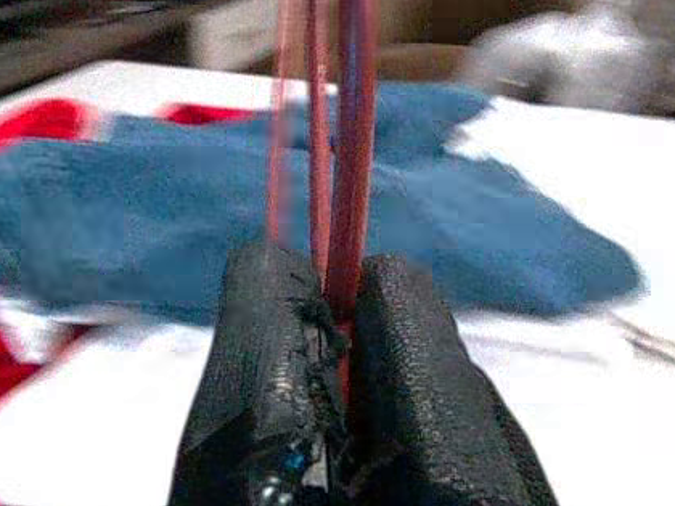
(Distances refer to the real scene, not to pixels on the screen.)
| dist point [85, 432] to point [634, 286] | 31.6 centimetres |
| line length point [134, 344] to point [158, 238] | 5.0 centimetres |
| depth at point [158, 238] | 30.2 centimetres |
